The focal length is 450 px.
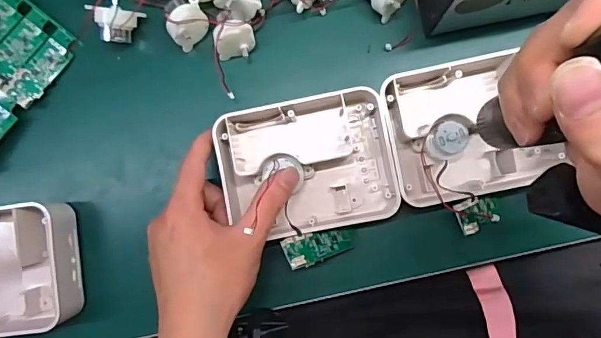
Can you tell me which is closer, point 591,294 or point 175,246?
point 175,246

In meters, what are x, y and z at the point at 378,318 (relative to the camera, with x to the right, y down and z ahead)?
(0.077, 0.147, 0.445)

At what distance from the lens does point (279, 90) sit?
386 mm

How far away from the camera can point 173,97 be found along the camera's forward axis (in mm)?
387

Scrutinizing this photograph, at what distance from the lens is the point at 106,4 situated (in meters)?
0.35

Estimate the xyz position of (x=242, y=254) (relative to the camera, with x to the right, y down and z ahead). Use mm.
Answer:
(-39, 57, 300)

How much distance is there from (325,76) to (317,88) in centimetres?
1.2

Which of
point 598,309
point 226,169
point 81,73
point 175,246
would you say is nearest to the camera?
point 175,246

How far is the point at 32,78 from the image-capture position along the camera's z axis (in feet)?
1.24

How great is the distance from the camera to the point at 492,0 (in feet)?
1.00

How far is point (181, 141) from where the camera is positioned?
382mm

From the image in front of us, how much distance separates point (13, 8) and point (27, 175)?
0.456 feet

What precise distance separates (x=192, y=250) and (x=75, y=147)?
163 millimetres

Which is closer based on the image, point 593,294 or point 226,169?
point 226,169

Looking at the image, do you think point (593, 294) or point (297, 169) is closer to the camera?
point (297, 169)

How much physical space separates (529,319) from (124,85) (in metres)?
0.45

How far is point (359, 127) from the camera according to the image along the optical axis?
0.37 metres

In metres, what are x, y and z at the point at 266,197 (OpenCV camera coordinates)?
(-0.023, 0.020, 0.315)

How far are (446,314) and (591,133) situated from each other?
356mm

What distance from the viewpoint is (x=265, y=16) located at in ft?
1.24

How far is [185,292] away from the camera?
0.29 m

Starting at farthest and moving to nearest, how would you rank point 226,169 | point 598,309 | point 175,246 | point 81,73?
1. point 598,309
2. point 81,73
3. point 226,169
4. point 175,246

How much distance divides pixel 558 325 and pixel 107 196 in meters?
0.45
